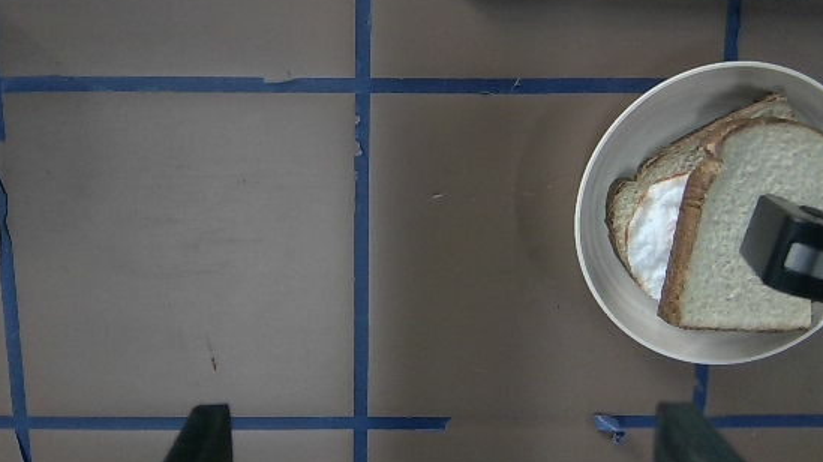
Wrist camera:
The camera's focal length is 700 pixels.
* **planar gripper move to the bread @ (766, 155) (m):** right 0.22, up 0.04
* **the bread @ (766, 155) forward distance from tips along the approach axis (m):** 0.27
